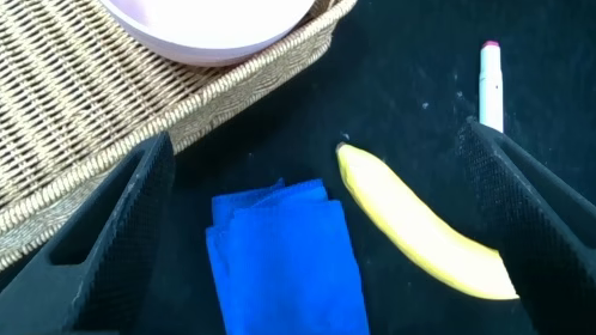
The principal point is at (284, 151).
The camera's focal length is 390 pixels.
how far is the banana from the camera along each axis (x right, y down, z forward)? give three numbers in cm.
Answer:
(12.5, 7.8, 26.5)
